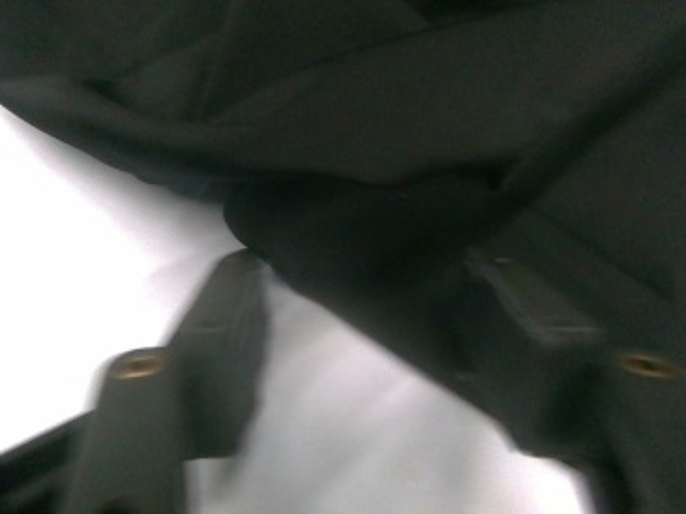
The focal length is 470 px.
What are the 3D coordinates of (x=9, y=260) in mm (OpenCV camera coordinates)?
(-87, 1, 117)

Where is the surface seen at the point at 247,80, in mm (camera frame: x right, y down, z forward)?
(-24, -45, 117)

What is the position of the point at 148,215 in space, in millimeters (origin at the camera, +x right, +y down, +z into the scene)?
(-49, -11, 114)

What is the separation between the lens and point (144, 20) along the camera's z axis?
120mm

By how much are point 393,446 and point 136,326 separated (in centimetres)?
7.4

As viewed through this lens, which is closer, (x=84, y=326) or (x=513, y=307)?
(x=513, y=307)

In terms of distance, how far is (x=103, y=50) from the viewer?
111 millimetres

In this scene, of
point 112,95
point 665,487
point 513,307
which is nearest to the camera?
point 665,487

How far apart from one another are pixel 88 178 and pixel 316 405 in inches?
3.28

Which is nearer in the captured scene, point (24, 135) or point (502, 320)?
point (502, 320)

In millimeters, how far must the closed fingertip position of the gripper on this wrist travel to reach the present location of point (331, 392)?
30

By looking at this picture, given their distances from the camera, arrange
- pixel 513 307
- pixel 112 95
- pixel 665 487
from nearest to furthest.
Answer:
pixel 665 487 < pixel 513 307 < pixel 112 95

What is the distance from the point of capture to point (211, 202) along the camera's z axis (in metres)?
0.116

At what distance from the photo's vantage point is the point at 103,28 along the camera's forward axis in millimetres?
114

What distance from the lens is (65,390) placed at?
10.2 centimetres

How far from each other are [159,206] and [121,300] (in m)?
0.027

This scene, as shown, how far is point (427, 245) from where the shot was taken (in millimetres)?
122

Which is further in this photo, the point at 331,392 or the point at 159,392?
the point at 331,392

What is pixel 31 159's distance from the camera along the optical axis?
4.80 inches

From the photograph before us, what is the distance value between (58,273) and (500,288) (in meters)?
0.109

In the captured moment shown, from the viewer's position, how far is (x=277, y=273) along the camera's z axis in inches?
4.40

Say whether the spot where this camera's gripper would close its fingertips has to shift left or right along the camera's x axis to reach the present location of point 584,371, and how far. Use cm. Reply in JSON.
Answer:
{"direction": "right", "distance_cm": 3.1}

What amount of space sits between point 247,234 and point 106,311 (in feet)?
0.141

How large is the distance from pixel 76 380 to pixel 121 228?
41 millimetres

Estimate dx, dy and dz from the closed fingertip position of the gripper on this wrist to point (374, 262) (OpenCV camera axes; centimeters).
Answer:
(0.4, -0.6, 0.1)

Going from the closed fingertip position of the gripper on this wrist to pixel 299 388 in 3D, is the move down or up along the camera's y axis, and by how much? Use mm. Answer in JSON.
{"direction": "down", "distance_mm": 25}

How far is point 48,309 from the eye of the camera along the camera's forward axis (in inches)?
4.53
